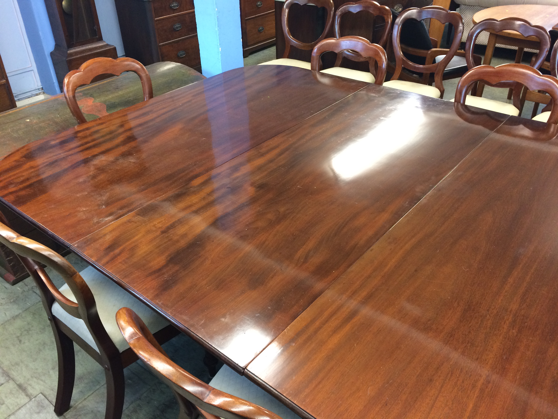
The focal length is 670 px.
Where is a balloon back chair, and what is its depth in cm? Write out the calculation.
Pixel: (98, 70)
Edge pixels: (63, 89), (144, 67)
Size in the image = sqrt((144 - 63)^2 + (89 - 67)^2) = 84 px
Actual size: about 36.6 cm
Depth = focal length * actual size / size in the image = 670 * 36.6 / 84 = 291.9 cm
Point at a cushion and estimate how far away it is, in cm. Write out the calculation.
Pixel: (107, 309)
Edge pixels: (56, 301), (167, 324)
Size in the image = sqrt((167 - 56)^2 + (324 - 301)^2) = 113 px
Actual size: about 39.3 cm
Depth = focal length * actual size / size in the image = 670 * 39.3 / 113 = 233.0 cm
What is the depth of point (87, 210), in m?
2.271
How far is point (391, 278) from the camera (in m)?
1.988
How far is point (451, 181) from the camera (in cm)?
234.7
